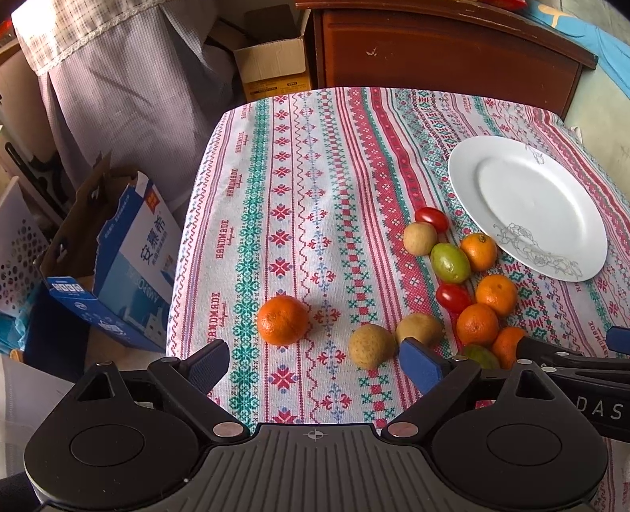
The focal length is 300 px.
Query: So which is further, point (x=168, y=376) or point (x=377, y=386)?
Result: point (x=377, y=386)
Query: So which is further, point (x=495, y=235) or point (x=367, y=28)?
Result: point (x=367, y=28)
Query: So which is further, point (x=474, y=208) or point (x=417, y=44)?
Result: point (x=417, y=44)
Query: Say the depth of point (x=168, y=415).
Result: 59mm
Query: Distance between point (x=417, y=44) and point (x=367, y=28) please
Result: 71mm
